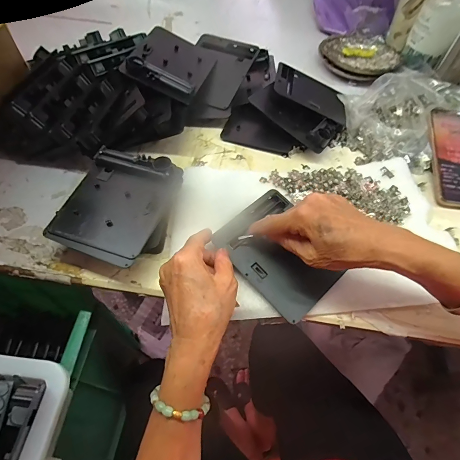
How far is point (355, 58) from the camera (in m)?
0.577
